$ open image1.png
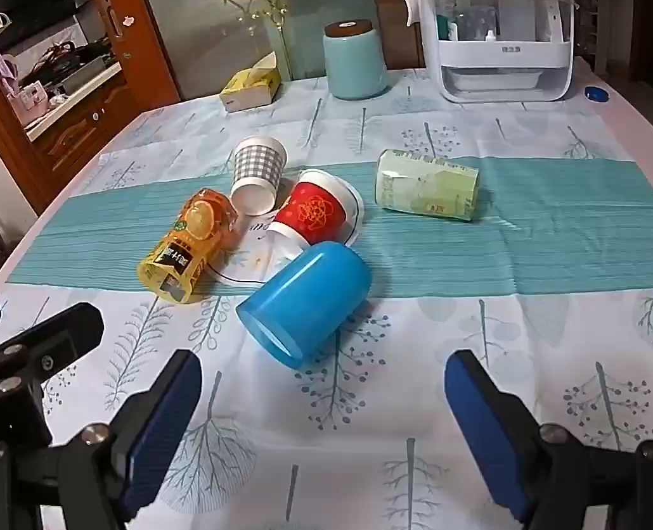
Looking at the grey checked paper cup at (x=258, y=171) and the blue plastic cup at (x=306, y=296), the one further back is the grey checked paper cup.
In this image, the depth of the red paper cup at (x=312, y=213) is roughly 0.372 m.
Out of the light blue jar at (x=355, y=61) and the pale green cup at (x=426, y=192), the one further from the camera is the light blue jar.
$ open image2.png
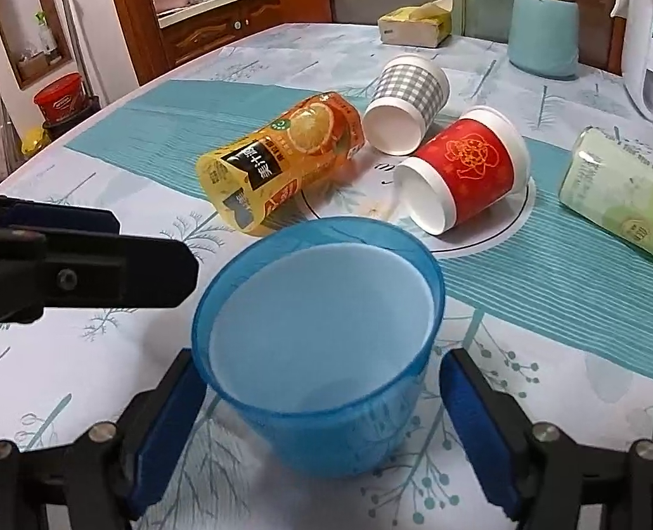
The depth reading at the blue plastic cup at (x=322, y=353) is 0.099 m.
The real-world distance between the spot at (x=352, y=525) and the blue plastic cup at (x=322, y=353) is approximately 0.100 m.
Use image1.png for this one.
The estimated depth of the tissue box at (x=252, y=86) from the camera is 0.688 m.
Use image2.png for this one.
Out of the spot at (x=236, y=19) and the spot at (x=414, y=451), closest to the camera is the spot at (x=414, y=451).
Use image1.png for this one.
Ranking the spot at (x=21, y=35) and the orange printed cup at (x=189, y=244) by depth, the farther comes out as the spot at (x=21, y=35).
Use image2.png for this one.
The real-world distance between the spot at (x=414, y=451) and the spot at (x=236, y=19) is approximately 1.827 m.
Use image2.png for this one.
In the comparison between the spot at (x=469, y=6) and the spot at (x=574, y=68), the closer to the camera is the spot at (x=574, y=68).
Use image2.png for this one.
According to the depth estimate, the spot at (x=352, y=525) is 0.140 m from the camera.
